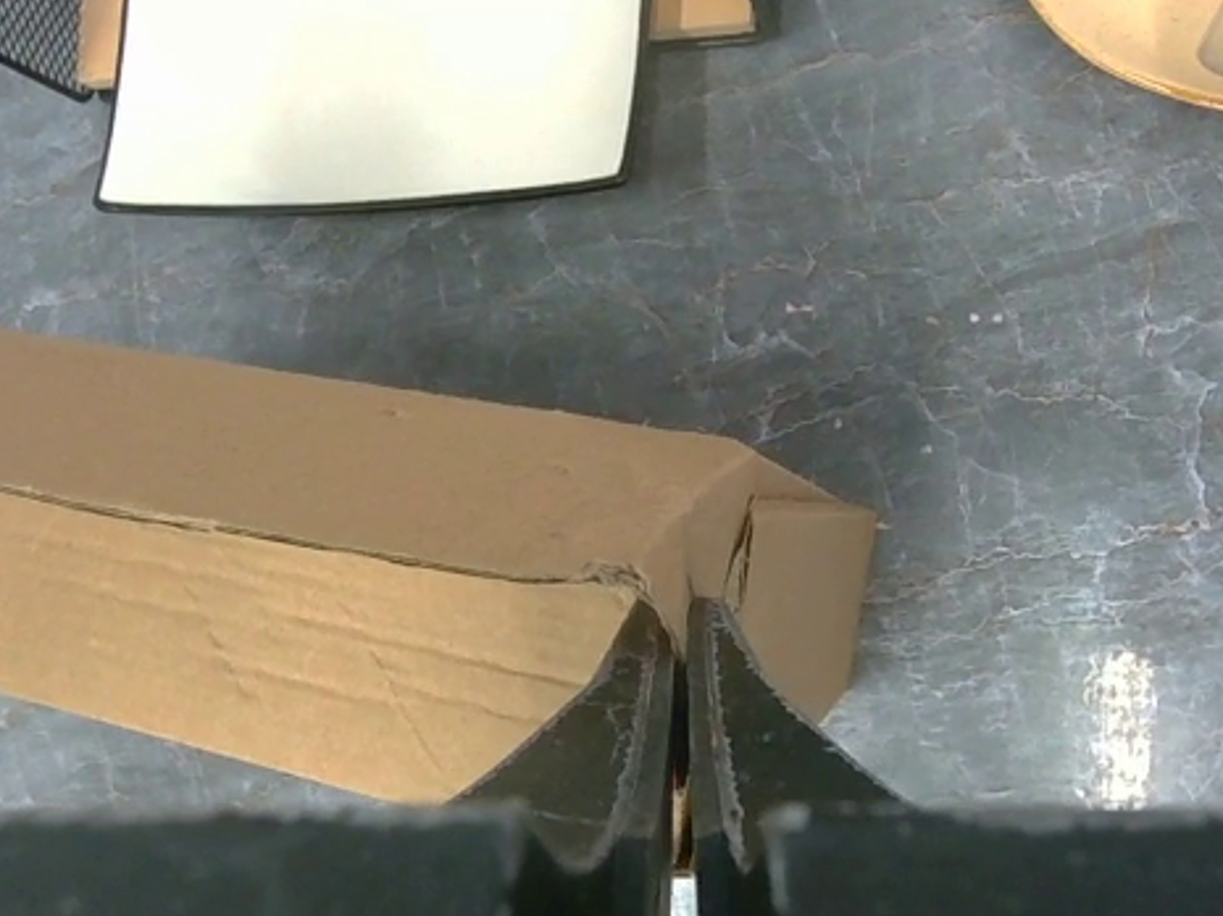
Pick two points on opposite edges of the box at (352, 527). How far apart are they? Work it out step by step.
True span: about 7.2 cm
Opposite edges: (315, 777), (373, 387)
Span in pixels = sqrt((373 - 315)^2 + (777 - 387)^2) = 394 px
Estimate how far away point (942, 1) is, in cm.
33.9
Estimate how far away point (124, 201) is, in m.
0.380
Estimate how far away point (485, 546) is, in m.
0.142
